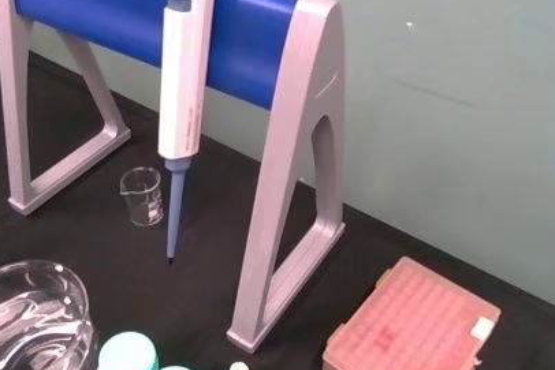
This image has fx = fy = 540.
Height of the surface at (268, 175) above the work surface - 0.165 metres
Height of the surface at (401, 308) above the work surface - 0.052 metres
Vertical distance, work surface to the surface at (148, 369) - 0.121 metres
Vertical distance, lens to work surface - 0.414 metres
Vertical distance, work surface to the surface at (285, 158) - 0.182 metres
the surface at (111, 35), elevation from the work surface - 0.214 metres
